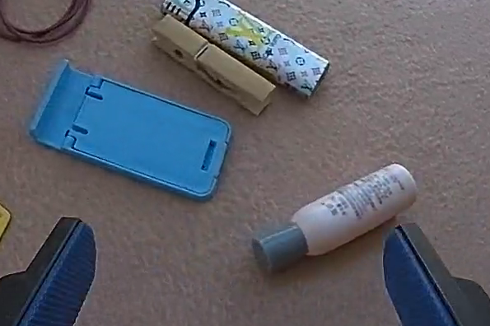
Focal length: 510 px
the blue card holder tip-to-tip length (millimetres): 79
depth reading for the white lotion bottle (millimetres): 192
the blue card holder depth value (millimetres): 203
